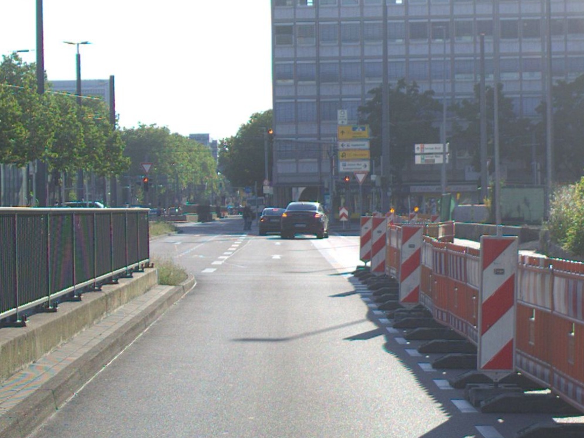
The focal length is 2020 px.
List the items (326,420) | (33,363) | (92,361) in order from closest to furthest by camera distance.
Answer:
(326,420) < (33,363) < (92,361)

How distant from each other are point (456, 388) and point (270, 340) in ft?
20.2

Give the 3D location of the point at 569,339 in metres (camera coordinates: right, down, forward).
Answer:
(2.07, 0.89, 15.03)

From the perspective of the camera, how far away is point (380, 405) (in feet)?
50.3

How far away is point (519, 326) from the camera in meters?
15.6

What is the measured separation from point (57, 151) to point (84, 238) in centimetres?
4778

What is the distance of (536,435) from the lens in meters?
12.6

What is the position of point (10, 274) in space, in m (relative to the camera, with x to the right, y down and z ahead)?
(-2.24, 0.44, 16.03)

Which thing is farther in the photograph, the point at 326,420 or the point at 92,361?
the point at 92,361

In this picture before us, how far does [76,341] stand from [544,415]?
5.78 metres

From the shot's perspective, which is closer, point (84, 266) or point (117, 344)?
point (117, 344)

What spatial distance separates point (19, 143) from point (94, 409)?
4472 centimetres

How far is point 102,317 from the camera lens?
21.7m

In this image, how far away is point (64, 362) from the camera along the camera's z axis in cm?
1709

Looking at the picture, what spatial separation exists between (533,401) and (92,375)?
12.2ft

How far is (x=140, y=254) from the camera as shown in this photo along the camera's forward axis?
2909 centimetres

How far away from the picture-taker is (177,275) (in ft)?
114

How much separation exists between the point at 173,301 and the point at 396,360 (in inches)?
335

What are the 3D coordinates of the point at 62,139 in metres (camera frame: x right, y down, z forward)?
(-7.83, -2.68, 68.66)

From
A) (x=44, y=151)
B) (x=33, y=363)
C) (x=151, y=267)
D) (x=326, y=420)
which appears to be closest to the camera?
(x=326, y=420)

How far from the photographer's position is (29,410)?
13332mm

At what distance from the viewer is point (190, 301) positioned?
30.9 m

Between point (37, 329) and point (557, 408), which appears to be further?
point (37, 329)
